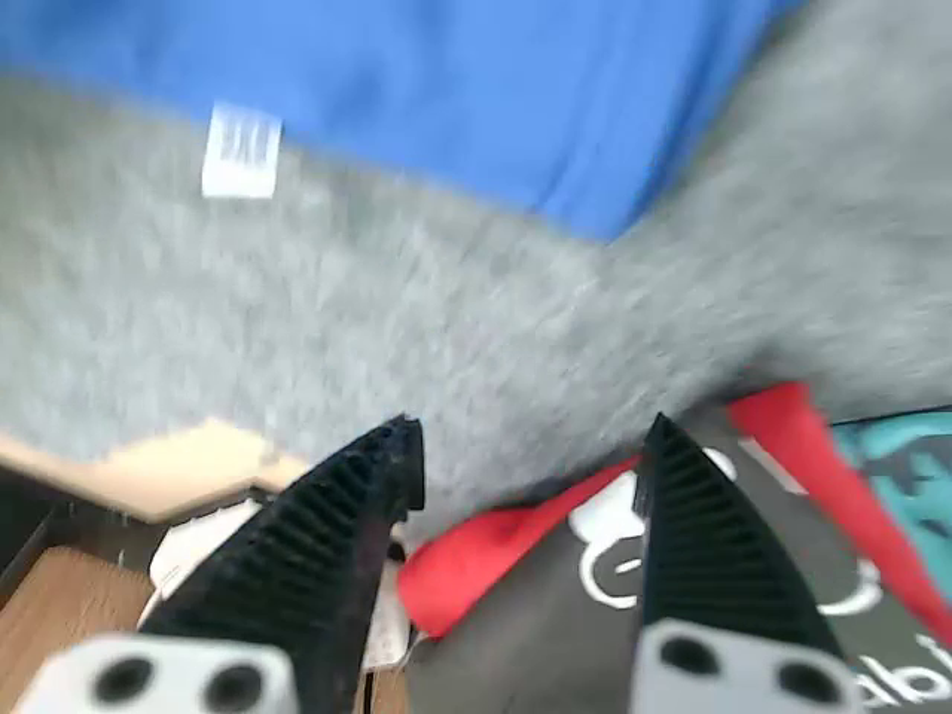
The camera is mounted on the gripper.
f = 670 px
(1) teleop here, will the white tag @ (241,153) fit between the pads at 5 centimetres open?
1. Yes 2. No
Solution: 1
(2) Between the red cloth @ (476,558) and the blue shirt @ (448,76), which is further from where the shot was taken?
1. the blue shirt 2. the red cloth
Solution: 2
